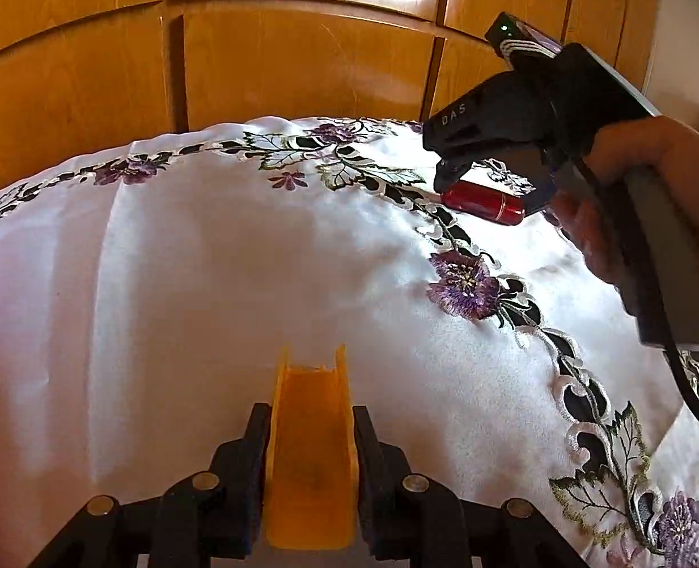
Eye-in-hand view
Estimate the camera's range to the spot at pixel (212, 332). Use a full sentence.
The z-distance from the camera to the spot at pixel (212, 332) is 141 millimetres.
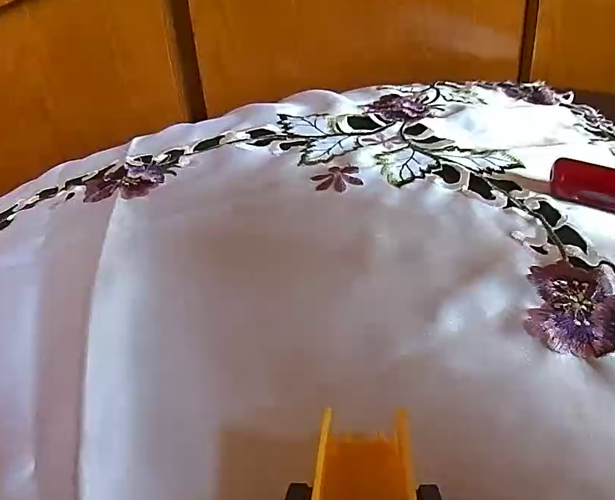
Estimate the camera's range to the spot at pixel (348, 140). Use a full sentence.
The z-distance from the camera to the spot at pixel (348, 140) is 309 millimetres.
